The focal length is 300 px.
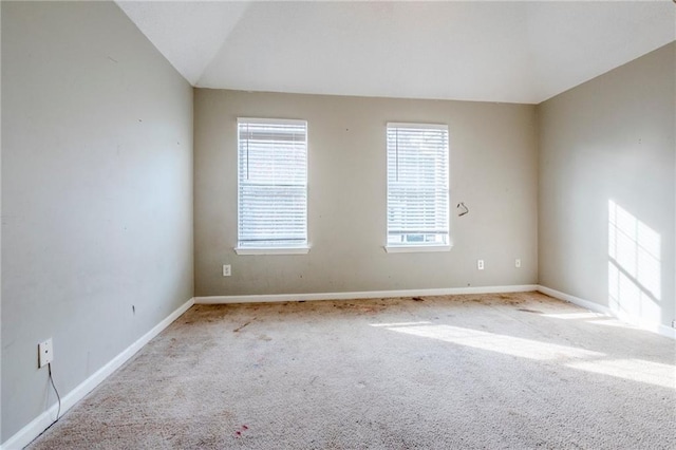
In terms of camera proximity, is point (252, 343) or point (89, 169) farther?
point (252, 343)

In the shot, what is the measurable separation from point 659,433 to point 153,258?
3.35 m

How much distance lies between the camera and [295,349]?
2.32m

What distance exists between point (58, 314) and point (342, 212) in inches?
103

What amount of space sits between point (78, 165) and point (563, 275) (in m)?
4.68

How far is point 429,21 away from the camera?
2816 millimetres

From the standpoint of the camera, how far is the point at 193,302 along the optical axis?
3395 mm

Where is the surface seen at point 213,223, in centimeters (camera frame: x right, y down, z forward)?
(-143, -2, 342)

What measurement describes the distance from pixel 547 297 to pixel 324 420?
135 inches

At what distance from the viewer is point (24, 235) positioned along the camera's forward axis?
1354 millimetres

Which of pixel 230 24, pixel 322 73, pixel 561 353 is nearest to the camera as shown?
pixel 561 353

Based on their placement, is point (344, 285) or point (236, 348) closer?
point (236, 348)

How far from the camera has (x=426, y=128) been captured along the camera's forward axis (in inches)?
146

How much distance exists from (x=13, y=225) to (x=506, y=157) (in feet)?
14.8

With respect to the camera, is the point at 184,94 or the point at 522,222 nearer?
the point at 184,94

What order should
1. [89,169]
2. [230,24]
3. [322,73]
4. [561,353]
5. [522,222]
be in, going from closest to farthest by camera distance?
[89,169]
[561,353]
[230,24]
[322,73]
[522,222]

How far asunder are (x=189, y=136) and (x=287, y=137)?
3.51 feet

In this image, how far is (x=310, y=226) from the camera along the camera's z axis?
355 cm

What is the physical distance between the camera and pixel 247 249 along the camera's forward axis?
3451 millimetres

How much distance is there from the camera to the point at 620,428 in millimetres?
1435

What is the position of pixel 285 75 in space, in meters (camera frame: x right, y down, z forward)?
(-0.58, -1.65, 3.27)

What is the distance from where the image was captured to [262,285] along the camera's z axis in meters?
3.50

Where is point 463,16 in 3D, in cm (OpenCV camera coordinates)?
(117, -195, 277)
